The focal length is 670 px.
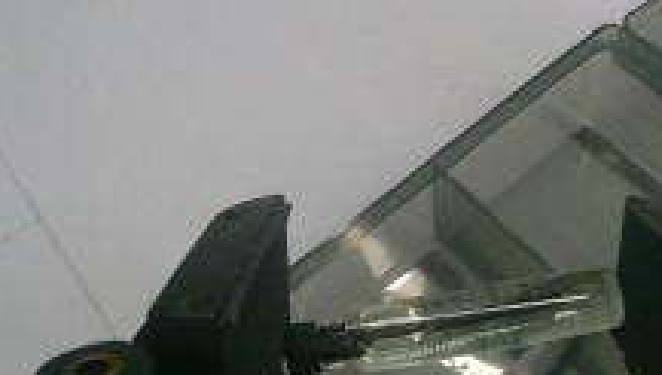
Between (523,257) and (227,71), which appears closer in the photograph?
(523,257)

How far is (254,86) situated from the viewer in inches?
9.13

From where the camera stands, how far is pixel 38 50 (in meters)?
0.257

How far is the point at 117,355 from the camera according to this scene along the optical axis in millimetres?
69

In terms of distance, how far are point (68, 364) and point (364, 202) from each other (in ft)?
0.454

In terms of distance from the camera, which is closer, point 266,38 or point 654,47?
point 654,47

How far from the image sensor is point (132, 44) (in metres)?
0.252

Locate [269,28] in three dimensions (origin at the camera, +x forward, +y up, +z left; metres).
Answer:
(0.245, 0.057, 0.021)

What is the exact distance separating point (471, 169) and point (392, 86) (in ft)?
0.183

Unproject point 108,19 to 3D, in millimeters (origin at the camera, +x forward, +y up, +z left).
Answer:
(260, 63, 83)

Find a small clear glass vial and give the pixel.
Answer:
[480,315]

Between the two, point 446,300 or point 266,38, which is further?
point 266,38

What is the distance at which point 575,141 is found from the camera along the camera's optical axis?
0.198m

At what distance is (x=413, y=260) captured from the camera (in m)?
0.185

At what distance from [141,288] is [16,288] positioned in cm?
3.9

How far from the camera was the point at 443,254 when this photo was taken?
18.3cm

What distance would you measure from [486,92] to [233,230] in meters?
0.147

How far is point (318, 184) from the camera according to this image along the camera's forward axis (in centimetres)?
20.7
